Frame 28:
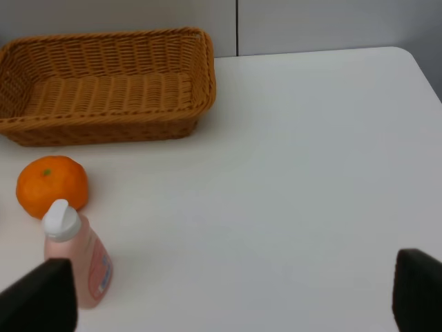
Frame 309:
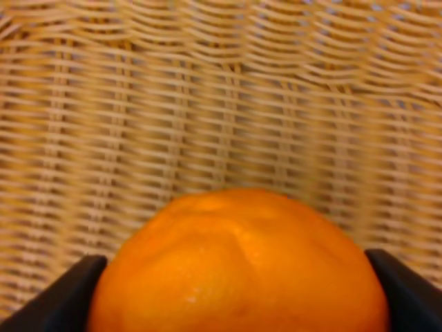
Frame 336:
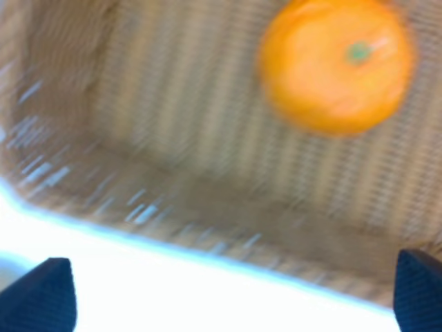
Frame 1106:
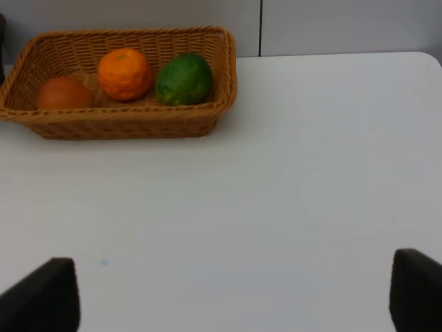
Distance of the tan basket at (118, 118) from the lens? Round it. The camera is 48 cm from the tan basket at (118, 118).
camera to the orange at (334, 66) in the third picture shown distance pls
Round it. The camera is 21 cm from the orange at (334, 66) in the third picture shown.
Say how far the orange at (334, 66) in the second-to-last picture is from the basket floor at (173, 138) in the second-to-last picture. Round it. They're about 10 cm apart.
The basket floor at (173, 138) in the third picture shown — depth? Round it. It's roughly 26 cm from the lens.
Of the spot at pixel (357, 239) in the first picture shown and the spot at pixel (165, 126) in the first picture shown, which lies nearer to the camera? the spot at pixel (357, 239) in the first picture shown
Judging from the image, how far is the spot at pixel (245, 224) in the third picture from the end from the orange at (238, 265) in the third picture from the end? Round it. ~1 cm
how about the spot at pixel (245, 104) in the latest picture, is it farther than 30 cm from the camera Yep
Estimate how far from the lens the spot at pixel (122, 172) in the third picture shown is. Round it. That's 23 cm.
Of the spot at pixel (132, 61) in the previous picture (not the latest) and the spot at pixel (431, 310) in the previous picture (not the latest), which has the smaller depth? The spot at pixel (431, 310) in the previous picture (not the latest), by the look of it.
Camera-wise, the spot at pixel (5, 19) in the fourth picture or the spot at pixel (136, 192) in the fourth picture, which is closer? The spot at pixel (136, 192) in the fourth picture is nearer the lens.
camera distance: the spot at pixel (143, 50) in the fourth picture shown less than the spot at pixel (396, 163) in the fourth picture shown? Nope
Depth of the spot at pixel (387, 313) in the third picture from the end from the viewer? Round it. It's roughly 10 cm from the lens.
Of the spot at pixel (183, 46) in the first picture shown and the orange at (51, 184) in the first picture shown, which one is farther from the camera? The spot at pixel (183, 46) in the first picture shown is deeper.
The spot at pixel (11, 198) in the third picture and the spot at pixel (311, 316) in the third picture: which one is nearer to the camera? The spot at pixel (11, 198) in the third picture, it seems.
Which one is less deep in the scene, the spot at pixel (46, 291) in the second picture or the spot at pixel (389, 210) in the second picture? The spot at pixel (46, 291) in the second picture is in front.
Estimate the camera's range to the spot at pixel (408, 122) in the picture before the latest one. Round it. Depth: 27 cm.
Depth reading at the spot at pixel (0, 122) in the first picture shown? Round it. Looks like 48 cm.
